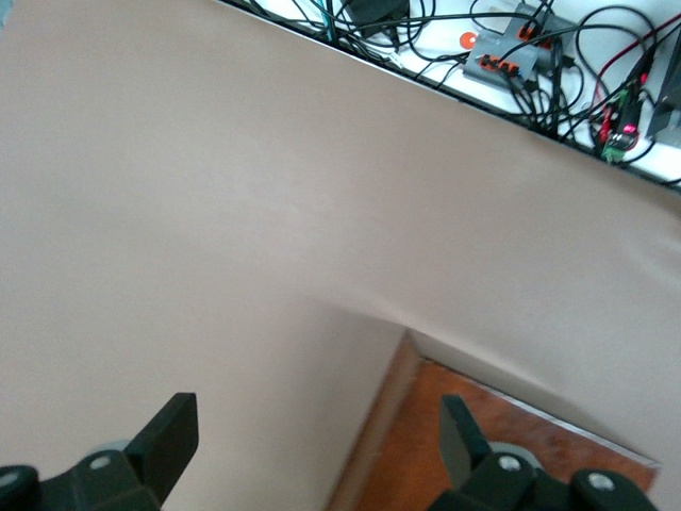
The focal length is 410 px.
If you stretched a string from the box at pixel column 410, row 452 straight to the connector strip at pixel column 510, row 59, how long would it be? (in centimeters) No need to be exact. I get 57 cm.
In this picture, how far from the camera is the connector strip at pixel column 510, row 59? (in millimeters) I'd say 620 mm.
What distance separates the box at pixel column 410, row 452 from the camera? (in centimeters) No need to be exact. Maybe 43 cm.
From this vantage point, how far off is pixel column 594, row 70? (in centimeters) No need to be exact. 63 cm.
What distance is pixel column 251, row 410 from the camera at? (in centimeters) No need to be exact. Pixel column 251, row 410 sits about 66 cm away.
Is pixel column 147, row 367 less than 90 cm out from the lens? yes
